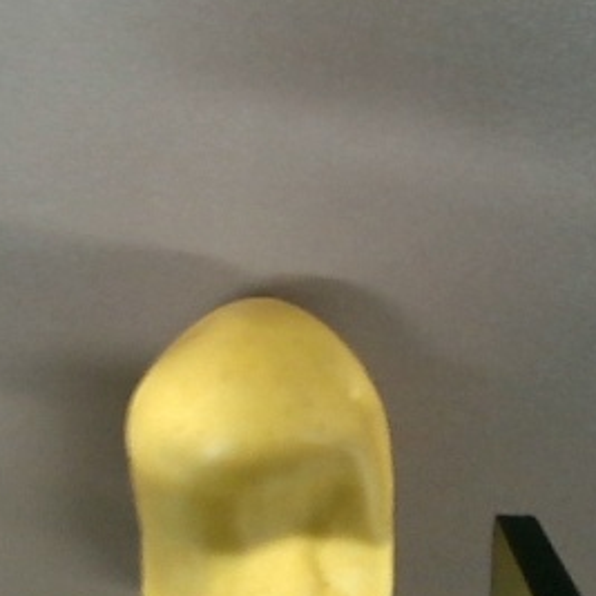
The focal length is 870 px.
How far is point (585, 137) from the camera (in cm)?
16.6
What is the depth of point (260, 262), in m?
0.18
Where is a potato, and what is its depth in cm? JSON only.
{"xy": [257, 536], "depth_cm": 14.0}
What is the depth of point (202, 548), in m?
0.14
